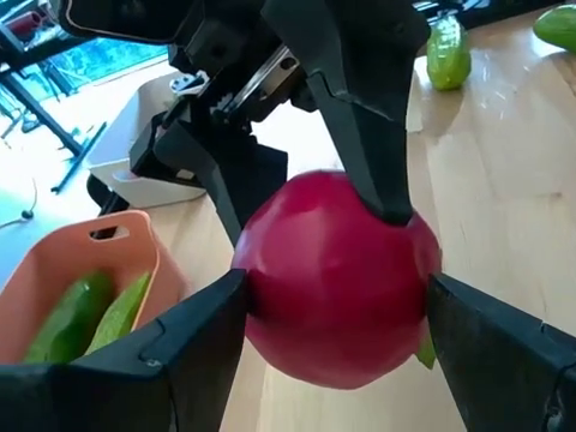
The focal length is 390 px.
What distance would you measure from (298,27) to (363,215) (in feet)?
0.207

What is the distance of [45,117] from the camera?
293.6cm

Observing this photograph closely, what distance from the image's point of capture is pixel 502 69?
41.8 centimetres

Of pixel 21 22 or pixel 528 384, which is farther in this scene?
pixel 21 22

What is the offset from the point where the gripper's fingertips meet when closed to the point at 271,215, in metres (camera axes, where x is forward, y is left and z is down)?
(0.004, 0.020, -0.021)

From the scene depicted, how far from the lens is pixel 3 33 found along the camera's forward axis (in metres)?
2.014

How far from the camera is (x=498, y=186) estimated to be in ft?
1.047

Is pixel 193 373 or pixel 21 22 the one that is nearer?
pixel 193 373

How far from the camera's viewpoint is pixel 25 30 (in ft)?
7.053

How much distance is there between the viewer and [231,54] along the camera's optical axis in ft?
0.522

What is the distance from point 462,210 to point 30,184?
11.587ft

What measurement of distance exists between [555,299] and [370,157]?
0.702 ft

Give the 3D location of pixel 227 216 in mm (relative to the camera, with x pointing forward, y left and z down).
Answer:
(160, 24, 0)

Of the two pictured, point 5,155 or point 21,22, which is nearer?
point 21,22

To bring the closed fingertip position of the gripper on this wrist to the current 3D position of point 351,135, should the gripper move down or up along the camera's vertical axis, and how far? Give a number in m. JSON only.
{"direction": "up", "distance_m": 0.044}

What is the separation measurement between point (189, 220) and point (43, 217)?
2686mm

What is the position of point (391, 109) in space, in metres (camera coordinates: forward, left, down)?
(0.123, -0.033, -0.034)

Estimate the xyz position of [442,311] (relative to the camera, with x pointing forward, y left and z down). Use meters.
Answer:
(0.092, -0.037, 0.023)

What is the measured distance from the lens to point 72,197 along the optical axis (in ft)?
8.829

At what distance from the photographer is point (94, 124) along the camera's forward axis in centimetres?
338.8

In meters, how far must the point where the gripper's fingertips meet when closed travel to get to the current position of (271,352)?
0.028

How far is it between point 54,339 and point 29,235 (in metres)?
2.674

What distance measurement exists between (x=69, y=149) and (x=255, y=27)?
3567mm

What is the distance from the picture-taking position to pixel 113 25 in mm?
143

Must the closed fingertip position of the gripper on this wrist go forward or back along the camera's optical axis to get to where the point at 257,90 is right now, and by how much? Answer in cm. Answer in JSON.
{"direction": "forward", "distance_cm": 6.1}

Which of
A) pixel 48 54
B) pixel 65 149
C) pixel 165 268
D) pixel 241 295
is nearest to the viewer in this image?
pixel 241 295

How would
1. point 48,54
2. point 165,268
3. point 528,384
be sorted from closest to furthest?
point 528,384 < point 165,268 < point 48,54
